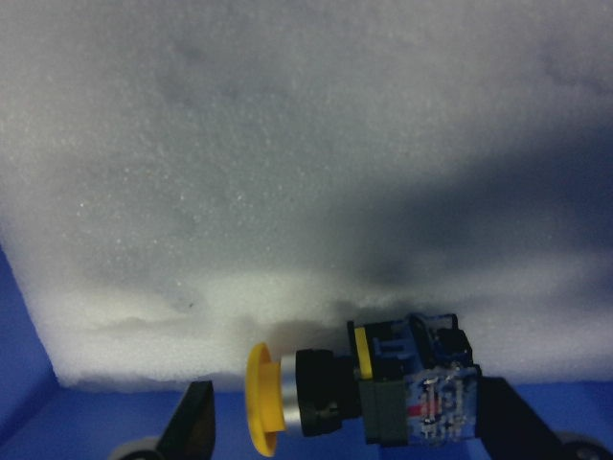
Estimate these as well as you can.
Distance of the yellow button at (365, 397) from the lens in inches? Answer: 5.8 inches
